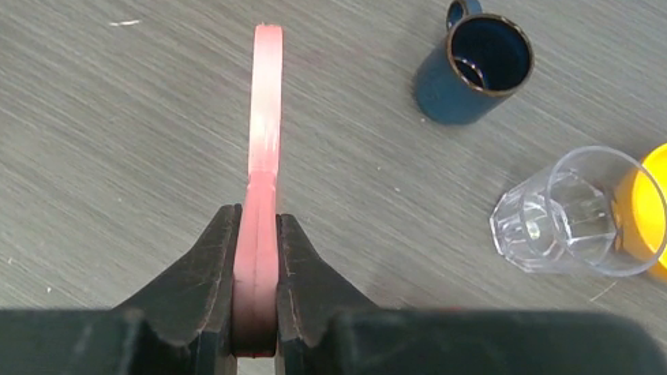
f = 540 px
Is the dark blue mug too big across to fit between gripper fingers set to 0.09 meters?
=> nope
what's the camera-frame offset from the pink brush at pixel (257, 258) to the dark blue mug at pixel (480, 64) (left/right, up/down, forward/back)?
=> right by 0.170 meters; up by 0.092 meters; forward by 0.311 meters
